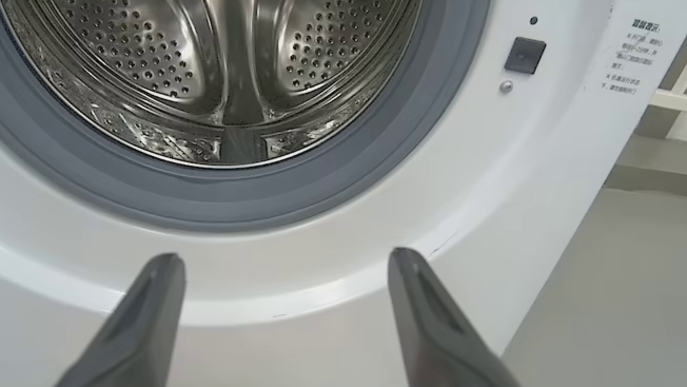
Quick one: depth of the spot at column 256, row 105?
around 71.1 cm
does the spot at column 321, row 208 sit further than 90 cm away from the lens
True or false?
false
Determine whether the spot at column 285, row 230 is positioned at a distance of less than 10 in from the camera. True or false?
false
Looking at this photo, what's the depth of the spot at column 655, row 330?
around 92.0 cm
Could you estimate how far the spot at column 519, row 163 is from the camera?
around 37.8 cm
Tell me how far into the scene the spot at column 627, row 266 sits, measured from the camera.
around 109.2 cm
